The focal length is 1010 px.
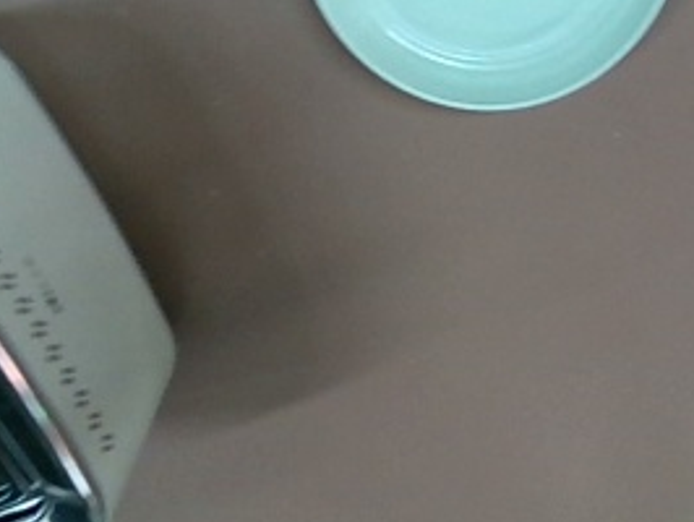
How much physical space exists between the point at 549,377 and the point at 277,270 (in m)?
0.18

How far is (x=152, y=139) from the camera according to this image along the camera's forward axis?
0.59m

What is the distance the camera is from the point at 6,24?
22.35 inches

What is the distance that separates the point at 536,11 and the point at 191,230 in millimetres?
238

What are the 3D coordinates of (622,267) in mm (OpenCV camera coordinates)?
(169, 4, 607)

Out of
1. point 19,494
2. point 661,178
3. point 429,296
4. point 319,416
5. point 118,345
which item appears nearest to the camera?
point 19,494

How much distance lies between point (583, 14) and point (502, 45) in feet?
0.15

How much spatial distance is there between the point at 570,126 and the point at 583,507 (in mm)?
270

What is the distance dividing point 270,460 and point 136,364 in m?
0.16

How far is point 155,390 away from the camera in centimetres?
58.3

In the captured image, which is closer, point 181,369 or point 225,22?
point 225,22

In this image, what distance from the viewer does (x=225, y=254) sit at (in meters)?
0.62

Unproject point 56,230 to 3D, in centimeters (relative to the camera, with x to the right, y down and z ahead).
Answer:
(-14.4, -1.6, 52.3)

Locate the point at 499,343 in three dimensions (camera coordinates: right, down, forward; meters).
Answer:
(0.097, 0.051, 0.633)

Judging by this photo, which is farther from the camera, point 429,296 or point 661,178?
point 429,296

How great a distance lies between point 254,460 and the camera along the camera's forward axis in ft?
2.23

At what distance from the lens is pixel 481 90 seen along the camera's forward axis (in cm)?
55.0

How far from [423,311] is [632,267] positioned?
13.1 centimetres

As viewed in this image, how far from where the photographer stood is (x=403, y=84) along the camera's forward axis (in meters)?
0.54

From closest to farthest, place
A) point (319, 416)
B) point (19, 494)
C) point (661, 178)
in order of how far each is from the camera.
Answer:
point (19, 494), point (661, 178), point (319, 416)

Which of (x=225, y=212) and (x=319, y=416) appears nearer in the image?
(x=225, y=212)

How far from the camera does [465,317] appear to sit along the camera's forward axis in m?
0.63

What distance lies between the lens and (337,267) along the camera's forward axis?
2.026ft
